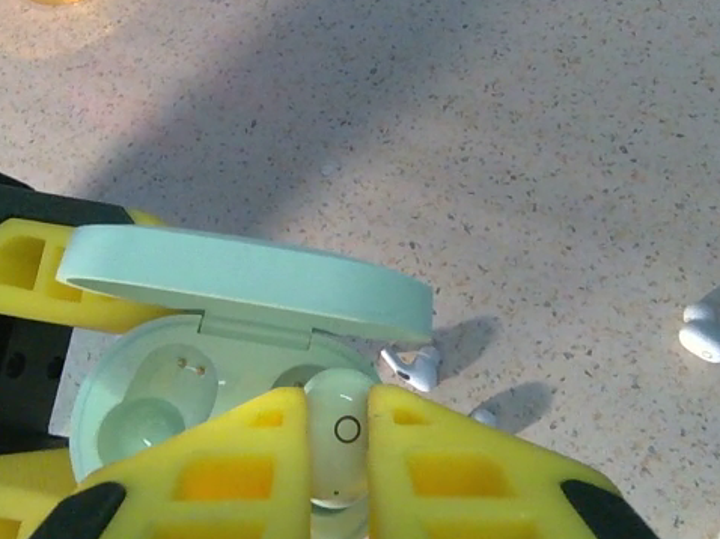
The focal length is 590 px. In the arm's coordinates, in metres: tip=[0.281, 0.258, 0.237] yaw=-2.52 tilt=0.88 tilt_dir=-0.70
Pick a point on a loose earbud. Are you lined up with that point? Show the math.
Loose earbud: at (421, 371)
Going straight down, the gripper lands at: (468, 432)
Offset right in the image ≈ -0.020 m
Offset up in the image ≈ 0.029 m
Image right, in the arm's axes = (cos(yaw), sin(yaw)) = (cos(-2.52), sin(-2.52)) = (-0.813, -0.582)
Image up, in the arm's axes = (-sin(yaw), cos(yaw)) = (0.582, -0.813)
Move = offset right × image right + offset up × image up = -0.020 × (-0.813, -0.582) + 0.029 × (0.582, -0.813) = (0.033, -0.012) m
New position = tip + move = (0.281, 0.258) + (0.033, -0.012) = (0.314, 0.246) m
Length of the move = √(0.033² + (-0.012)²) = 0.035 m
Lined up (within 0.02 m)? 0.035 ≥ 0.02, so no
